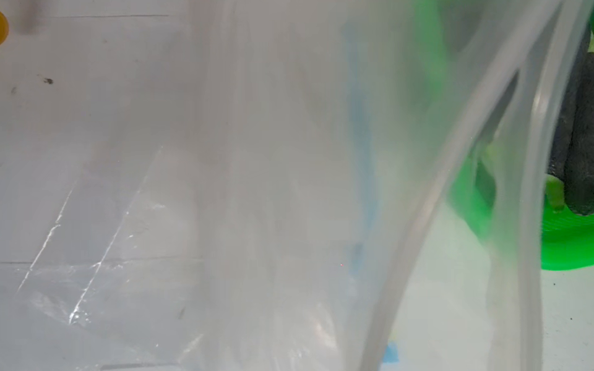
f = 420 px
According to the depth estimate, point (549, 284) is 32.7 cm from the camera.
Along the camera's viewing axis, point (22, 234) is 31.6 cm out.
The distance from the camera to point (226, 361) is 30.6 cm.
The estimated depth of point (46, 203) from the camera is 32.1 cm.
